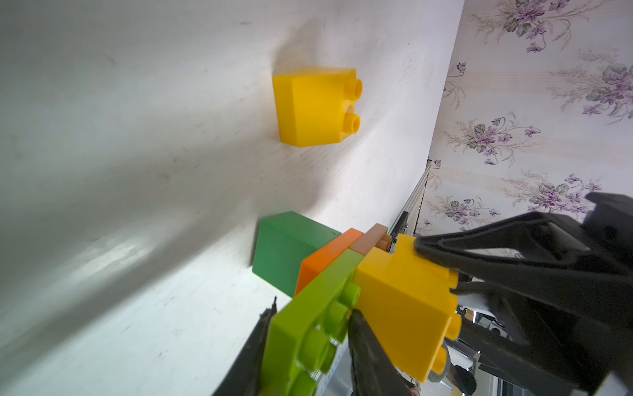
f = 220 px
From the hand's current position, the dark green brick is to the left.
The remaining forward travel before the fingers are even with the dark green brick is 4 cm.
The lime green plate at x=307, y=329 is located 3 cm from the end effector's fingertips.
